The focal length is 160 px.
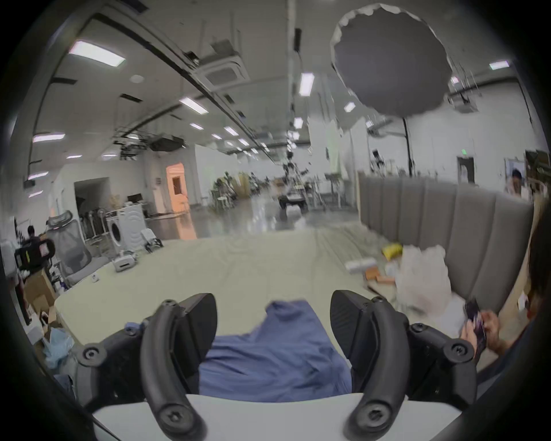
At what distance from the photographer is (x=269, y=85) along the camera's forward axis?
17.459 ft

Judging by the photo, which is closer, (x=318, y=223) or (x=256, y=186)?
(x=318, y=223)

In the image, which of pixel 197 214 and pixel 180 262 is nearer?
pixel 180 262

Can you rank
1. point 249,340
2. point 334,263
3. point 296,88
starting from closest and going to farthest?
point 249,340 < point 334,263 < point 296,88

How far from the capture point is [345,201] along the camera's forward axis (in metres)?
4.234

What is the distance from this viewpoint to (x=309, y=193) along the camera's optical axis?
4829 millimetres

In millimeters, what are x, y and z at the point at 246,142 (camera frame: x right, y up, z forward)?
(-1430, 3810, 7252)

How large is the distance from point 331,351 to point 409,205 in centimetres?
67.0

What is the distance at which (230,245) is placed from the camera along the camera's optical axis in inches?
41.33

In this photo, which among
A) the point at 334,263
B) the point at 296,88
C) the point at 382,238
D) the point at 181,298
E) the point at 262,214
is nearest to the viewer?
the point at 181,298

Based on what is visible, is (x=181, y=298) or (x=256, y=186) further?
(x=256, y=186)

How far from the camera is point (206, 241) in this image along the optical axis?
1.173 metres

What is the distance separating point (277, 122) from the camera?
7268 millimetres

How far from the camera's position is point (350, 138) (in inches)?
121.67

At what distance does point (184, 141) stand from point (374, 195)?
26.763 feet

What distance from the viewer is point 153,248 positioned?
1.073 metres

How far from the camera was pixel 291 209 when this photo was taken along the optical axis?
146.08 inches

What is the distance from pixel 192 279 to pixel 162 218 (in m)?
6.556

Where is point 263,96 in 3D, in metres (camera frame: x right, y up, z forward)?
(-0.567, 5.733, 6.113)

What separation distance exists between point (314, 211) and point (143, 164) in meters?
7.992

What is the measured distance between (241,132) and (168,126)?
11.809 ft

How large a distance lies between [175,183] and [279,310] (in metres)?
7.898

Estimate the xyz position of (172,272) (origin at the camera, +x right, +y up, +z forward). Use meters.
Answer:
(-0.554, -0.273, 0.732)
